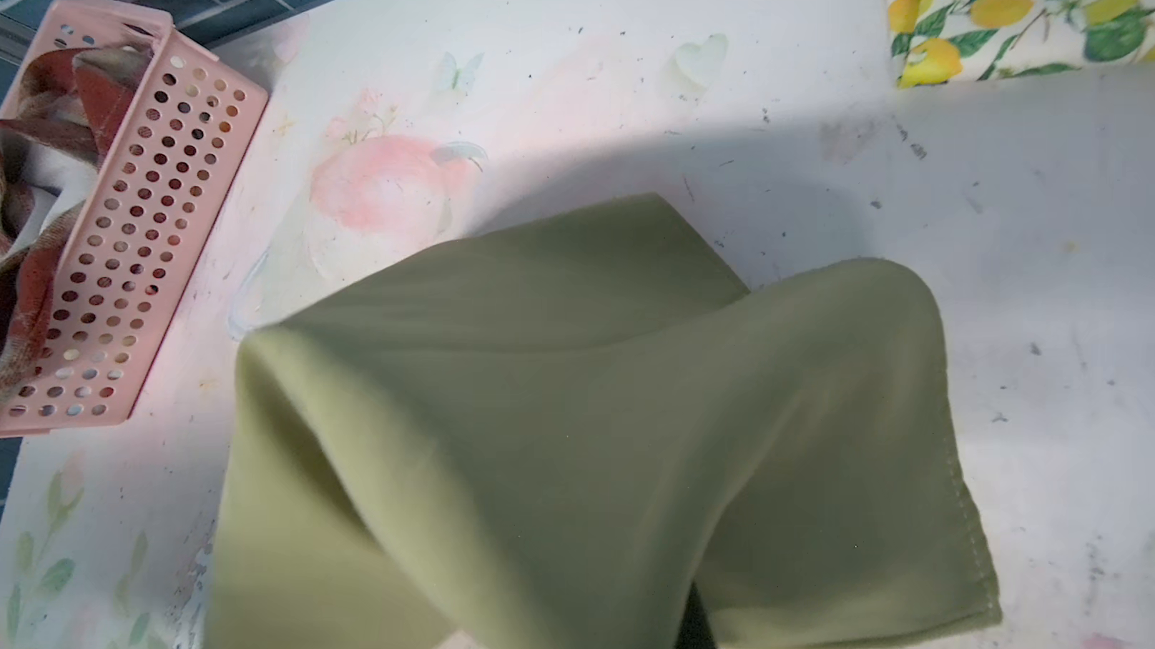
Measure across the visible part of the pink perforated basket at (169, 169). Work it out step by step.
Real size ≈ 32.5 cm
Edges: (77, 426), (159, 11)
Size in the image = √((159 − 77)² + (426 − 11)²) = 423 px
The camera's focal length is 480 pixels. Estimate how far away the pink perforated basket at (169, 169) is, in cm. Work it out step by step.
Depth = focal length × real size ÷ size in the image = 480 × 32.5 ÷ 423 = 36.9 cm
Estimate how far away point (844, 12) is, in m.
0.274
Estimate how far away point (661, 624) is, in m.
0.072
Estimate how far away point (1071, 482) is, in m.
0.198
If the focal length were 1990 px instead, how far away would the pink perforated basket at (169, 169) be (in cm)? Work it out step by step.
Depth = focal length × real size ÷ size in the image = 1990 × 32.5 ÷ 423 = 152.9 cm
